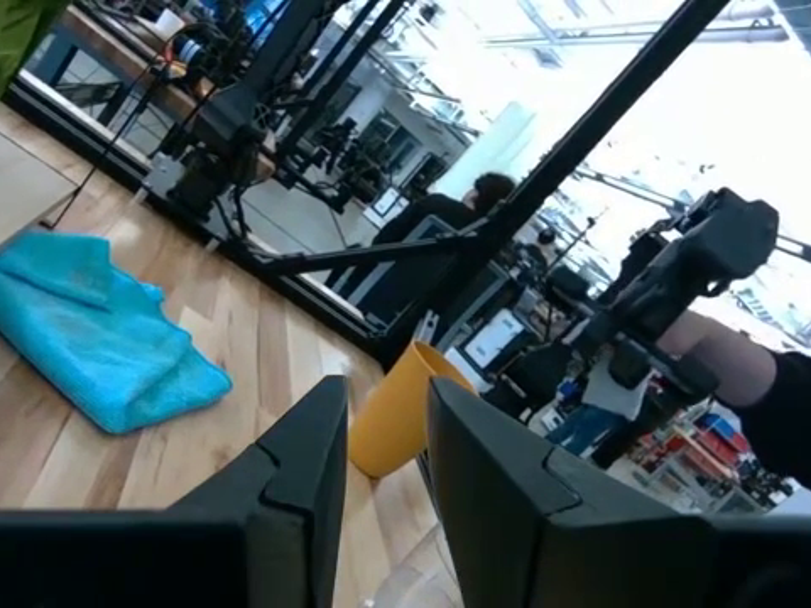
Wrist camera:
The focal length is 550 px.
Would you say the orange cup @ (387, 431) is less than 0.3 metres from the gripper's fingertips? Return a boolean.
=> False
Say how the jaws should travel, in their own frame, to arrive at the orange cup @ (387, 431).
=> Right 0.028 metres / down 0.226 metres / forward 0.344 metres
